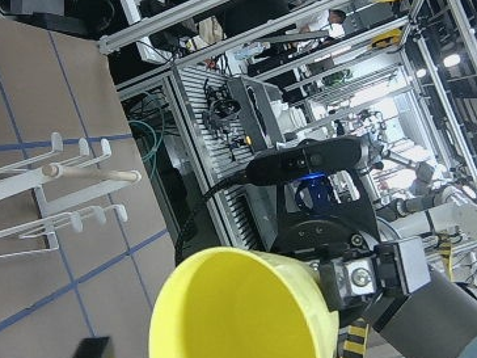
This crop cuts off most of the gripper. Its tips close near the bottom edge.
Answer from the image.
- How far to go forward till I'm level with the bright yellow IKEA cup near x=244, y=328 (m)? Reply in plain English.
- In the pointing direction, the distance still to close between the jaws and the bright yellow IKEA cup near x=244, y=328 is 0.097 m.
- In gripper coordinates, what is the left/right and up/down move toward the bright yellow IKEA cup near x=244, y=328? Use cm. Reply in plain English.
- In the tool frame, pointing the fingers straight at the bright yellow IKEA cup near x=244, y=328 calls for a shift of 1.5 cm left and 3.9 cm down.
